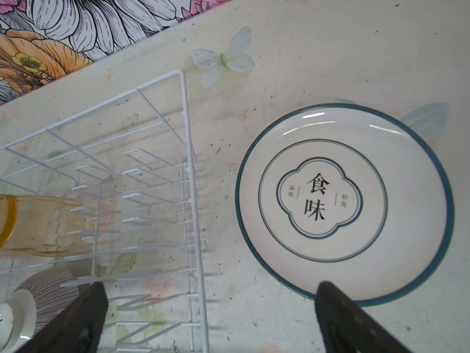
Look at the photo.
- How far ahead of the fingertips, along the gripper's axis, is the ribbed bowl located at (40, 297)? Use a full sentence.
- Along the gripper's pointing direction, the ribbed bowl located at (40, 297) lies ahead of the fingertips by 0.116 meters.
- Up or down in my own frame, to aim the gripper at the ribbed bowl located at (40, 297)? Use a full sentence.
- To aim directly at the ribbed bowl located at (40, 297), the end effector must shift, in its own frame, down.
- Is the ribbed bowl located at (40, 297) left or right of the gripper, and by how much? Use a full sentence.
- The sideways correction needed to align the end effector with the ribbed bowl located at (40, 297) is 0.210 meters to the left.
